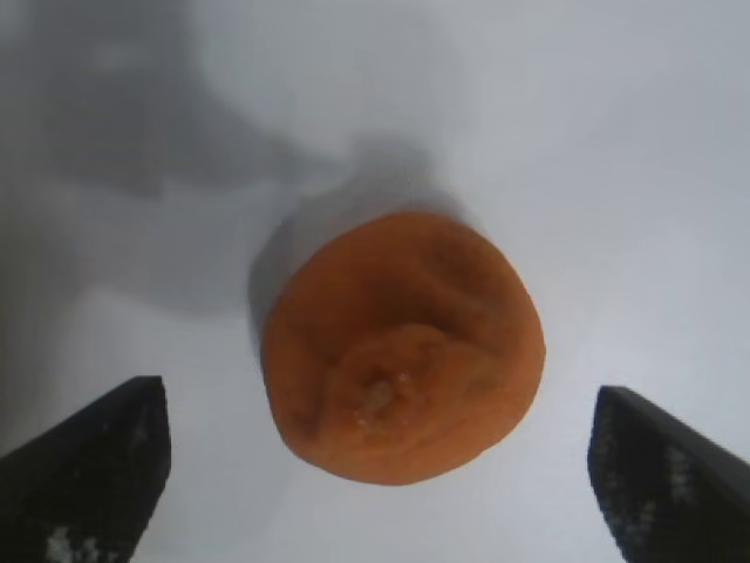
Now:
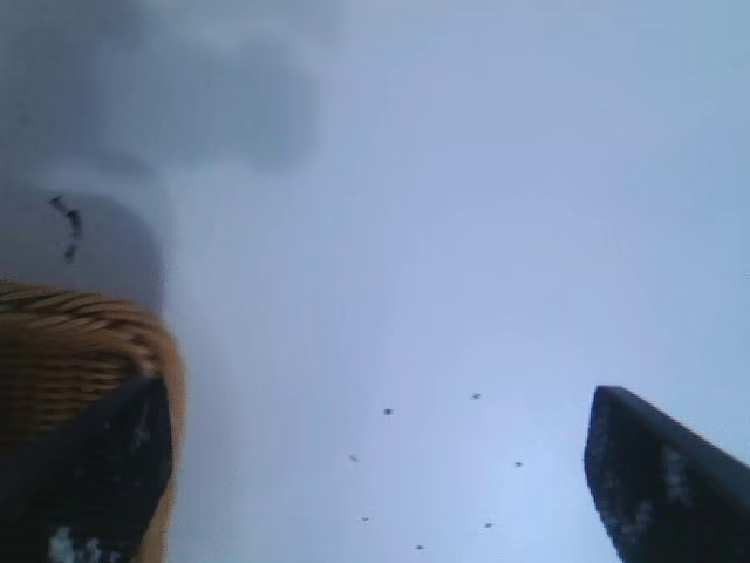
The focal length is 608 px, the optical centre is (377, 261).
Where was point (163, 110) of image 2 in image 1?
out of view
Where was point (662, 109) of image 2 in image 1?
out of view
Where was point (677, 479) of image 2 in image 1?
on the gripper
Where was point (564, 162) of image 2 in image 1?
out of view
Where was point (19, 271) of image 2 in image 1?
out of view
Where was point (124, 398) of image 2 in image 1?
on the gripper
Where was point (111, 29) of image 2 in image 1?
out of view
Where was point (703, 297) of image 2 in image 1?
out of view
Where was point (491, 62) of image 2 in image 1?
out of view
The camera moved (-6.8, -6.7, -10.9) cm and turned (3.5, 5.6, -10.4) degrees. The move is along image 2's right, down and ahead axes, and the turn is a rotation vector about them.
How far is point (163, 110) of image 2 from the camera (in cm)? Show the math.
In image 1: out of view, so can't triangulate
Depth by eye ≈ 30.0 cm
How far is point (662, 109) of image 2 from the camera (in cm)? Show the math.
In image 1: out of view, so can't triangulate
Depth by eye ≈ 32.8 cm
